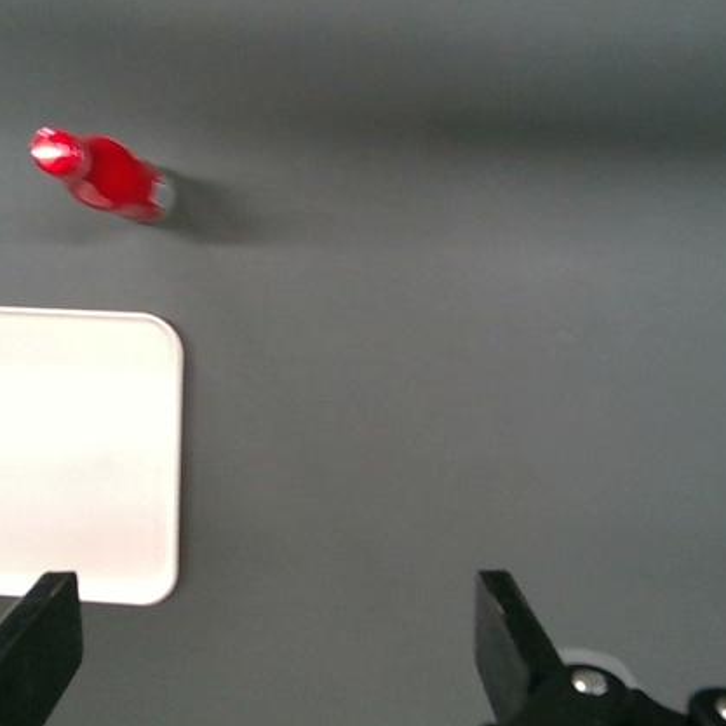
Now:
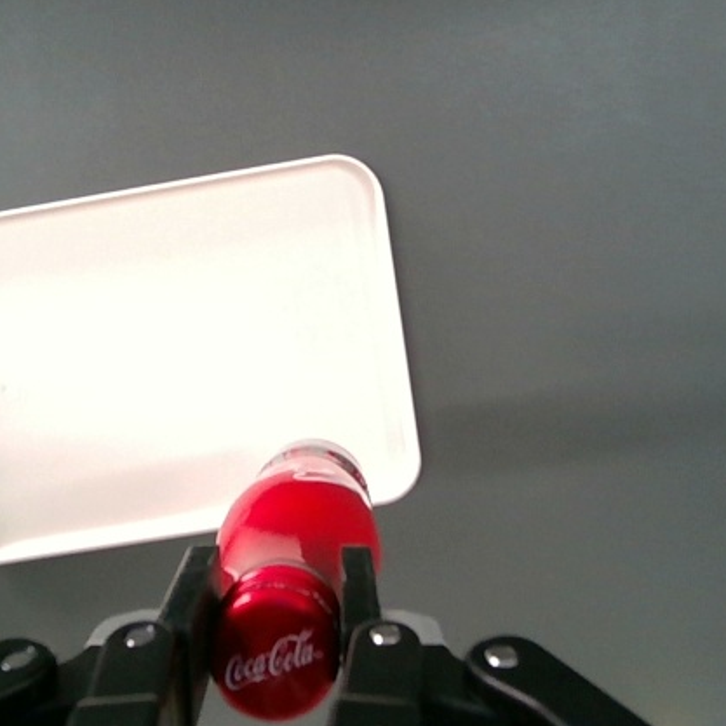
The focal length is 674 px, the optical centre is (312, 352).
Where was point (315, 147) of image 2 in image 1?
[138, 304]
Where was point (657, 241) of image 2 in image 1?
[402, 438]
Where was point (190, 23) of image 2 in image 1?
[61, 191]
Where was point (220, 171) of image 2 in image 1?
[60, 307]
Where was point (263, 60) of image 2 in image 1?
[111, 230]
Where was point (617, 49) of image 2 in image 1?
[391, 278]
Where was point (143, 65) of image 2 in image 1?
[19, 214]
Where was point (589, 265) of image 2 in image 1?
[342, 445]
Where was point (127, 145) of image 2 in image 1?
out of view
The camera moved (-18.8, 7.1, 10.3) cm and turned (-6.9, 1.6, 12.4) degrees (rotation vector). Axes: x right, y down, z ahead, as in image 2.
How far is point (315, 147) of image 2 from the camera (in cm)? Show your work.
Match in image 1: (138, 304)
Lens distortion: small
With the camera's turn undone = (138, 304) rotated by (6.9, -1.6, -12.4) degrees = (100, 263)
Parallax in x = 100 - 315 = -215 px
Pixels from centre = 100 - 312 = -212 px
Depth = (focal length · move right - pixels from centre · move ahead) / parallax = (674 · (-18.8) - (-212) · 10.3) / (-215) = (-12671.2 - (-2183.6)) / (-215) = -10487.6 / (-215) = 48.8 cm
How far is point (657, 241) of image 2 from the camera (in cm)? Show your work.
Match in image 1: (402, 438)
Lens distortion: small
With the camera's turn undone = (402, 438) rotated by (6.9, -1.6, -12.4) degrees = (390, 338)
Parallax in x = 390 - 657 = -267 px
Pixels from centre = 390 - 312 = 78 px
Depth = (focal length · move right - pixels from centre · move ahead) / parallax = (674 · (-18.8) - 78 · 10.3) / (-267) = (-12671.2 - 803.4) / (-267) = -13474.6 / (-267) = 50.5 cm
